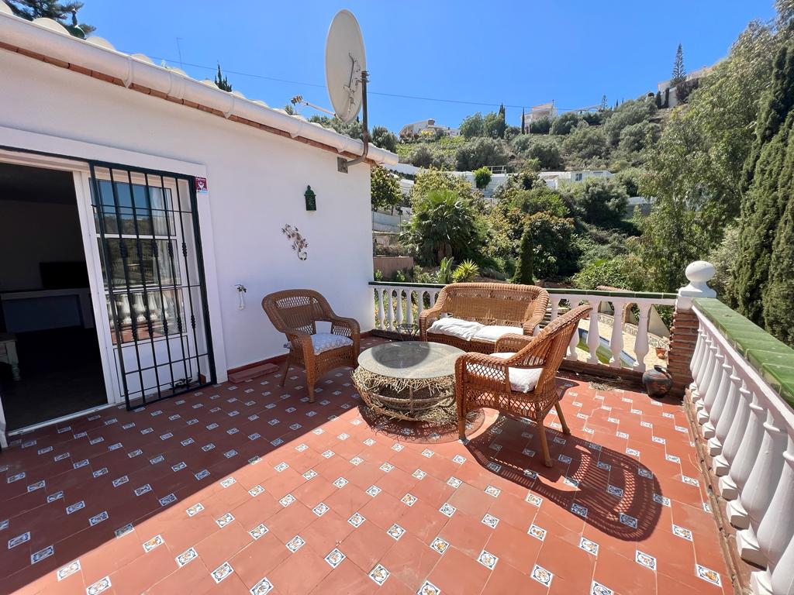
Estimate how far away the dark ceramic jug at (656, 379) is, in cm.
313.1
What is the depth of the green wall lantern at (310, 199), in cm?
460.2
